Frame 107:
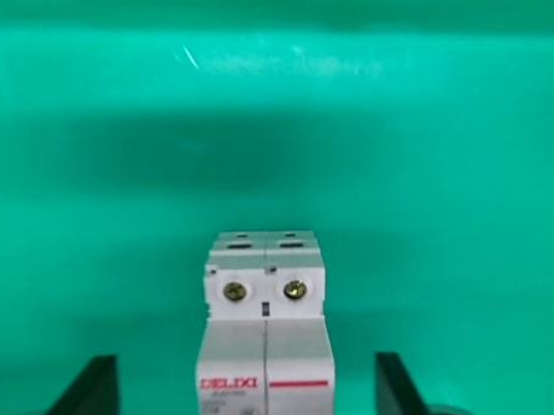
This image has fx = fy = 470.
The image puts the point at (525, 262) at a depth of 0.18m.
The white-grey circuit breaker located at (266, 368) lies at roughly 0.12m from the camera.
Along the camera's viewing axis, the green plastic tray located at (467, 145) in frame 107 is 0.17m out.
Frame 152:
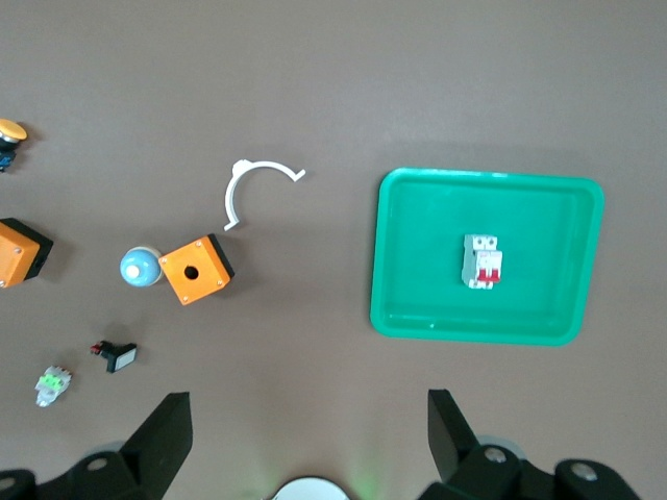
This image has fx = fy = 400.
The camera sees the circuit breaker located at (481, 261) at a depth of 0.57m.
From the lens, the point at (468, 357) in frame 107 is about 0.19m away.
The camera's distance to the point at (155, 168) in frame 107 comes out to 0.17m.
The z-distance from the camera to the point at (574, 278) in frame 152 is 0.62m.
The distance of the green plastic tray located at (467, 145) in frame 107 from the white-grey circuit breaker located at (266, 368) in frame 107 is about 0.11m.
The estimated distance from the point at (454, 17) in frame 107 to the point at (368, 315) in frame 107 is 0.11m.
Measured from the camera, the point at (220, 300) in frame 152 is 0.66m away.
